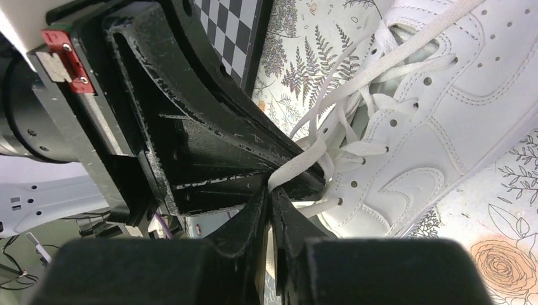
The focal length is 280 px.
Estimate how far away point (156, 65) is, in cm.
9.1
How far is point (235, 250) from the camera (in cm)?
6.5
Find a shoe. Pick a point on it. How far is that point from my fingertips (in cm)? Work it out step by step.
Where the fingertips would meet: at (270, 189), depth ≈ 14.9 cm
Shoe: at (436, 101), depth ≈ 13.9 cm
Forward = object depth - fingertip depth = 13.9 - 14.9 = -1.0 cm
Right of the fingertips ≈ 8.5 cm
Down from the fingertips ≈ -4.6 cm
Straight-line distance = √(forward² + right² + down²) = √((-1.0)² + 8.5² + (-4.6)²) = 9.7 cm
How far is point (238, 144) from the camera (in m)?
0.121
